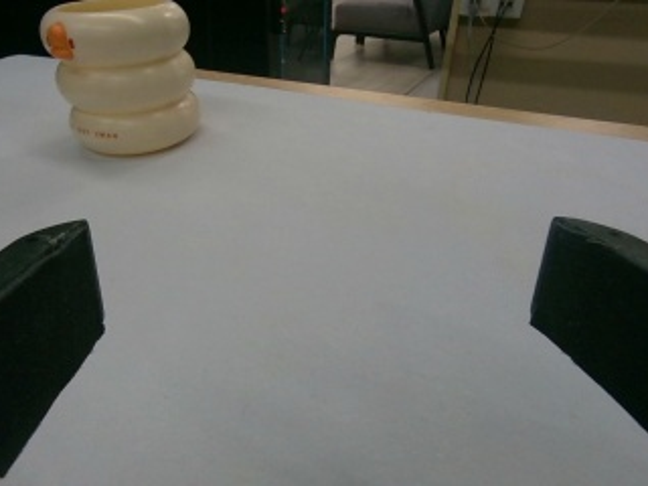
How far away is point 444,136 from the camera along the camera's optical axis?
14.23 inches

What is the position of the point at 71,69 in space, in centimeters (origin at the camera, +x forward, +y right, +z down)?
(29.0, -17.5, -12.1)

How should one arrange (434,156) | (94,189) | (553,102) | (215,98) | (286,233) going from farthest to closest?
(553,102), (215,98), (434,156), (94,189), (286,233)

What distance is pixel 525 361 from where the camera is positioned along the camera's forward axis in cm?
17.5

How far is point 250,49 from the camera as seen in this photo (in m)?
1.532

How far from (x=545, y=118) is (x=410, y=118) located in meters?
0.165

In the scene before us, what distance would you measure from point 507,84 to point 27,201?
4.793ft

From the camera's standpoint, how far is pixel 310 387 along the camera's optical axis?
0.531 feet

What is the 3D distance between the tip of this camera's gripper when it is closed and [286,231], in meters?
0.135

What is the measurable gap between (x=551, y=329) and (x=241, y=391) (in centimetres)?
10.8

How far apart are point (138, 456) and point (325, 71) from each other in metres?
2.352

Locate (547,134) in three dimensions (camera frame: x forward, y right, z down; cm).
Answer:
(36.6, 17.7, -8.7)

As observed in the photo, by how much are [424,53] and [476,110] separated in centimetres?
356.9

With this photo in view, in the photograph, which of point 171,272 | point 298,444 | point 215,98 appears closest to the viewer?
point 298,444

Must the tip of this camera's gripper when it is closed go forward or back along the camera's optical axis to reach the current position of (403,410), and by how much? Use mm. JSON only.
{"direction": "forward", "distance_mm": 42}

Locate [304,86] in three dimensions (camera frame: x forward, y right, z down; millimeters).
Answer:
(545, -25, -195)

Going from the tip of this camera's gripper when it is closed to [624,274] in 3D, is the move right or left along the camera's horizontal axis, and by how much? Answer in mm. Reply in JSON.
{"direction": "right", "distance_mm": 50}

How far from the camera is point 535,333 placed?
0.187 m

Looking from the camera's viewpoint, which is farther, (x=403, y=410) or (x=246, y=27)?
(x=246, y=27)

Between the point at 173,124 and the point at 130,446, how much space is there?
0.250 m

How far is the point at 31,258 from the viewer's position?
0.068 metres

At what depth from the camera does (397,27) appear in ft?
10.674

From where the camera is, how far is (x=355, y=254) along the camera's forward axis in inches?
9.07

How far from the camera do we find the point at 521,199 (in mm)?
278

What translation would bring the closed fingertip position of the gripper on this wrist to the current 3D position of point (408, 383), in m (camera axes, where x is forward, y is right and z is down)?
(0.052, 0.032, 0.045)

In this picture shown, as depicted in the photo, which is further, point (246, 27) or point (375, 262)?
point (246, 27)

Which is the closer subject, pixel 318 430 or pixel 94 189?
pixel 318 430
